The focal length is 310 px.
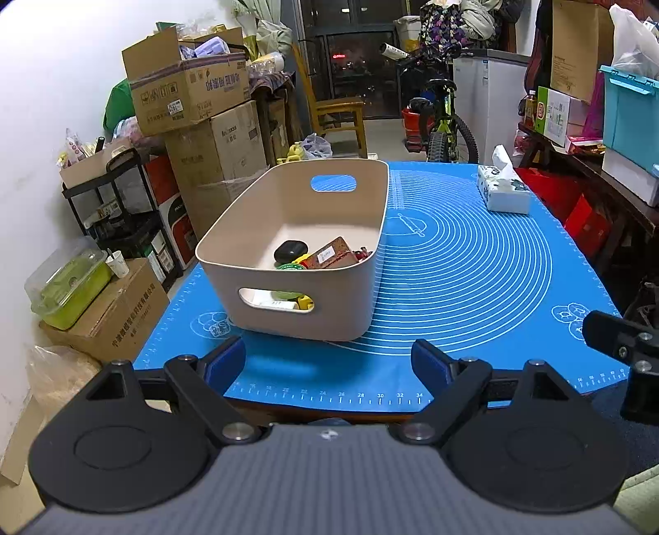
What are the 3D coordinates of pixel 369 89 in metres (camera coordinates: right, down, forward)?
(0.399, -1.929, 2.900)

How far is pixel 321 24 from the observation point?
2462mm

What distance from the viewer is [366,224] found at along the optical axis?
535 mm

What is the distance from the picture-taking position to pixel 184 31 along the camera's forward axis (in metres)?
1.242

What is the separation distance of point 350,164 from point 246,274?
30.1 centimetres

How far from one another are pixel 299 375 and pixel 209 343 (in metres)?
0.131

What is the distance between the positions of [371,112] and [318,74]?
0.764 metres

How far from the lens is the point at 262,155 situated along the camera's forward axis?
1363 mm

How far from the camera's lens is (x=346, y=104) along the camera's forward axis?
1904 millimetres

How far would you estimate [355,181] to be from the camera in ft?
1.682

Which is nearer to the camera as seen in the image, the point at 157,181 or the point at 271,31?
the point at 157,181

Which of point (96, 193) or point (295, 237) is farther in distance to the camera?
point (96, 193)

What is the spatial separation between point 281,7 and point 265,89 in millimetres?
1117

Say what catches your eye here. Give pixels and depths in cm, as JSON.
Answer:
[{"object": "beige bin", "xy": [297, 247], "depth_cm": 46.5}]

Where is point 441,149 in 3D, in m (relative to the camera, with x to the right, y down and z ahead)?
(0.330, -0.358, 0.840)

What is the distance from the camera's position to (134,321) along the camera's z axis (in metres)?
0.878

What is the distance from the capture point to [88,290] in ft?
2.587

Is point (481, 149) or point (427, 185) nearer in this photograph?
point (427, 185)
